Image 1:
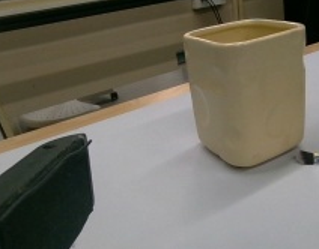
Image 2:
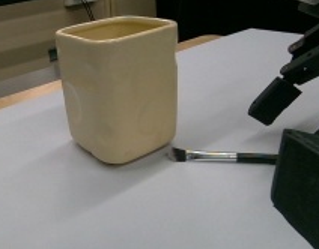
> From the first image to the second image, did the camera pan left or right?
Right
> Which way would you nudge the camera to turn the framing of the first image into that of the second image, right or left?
Right
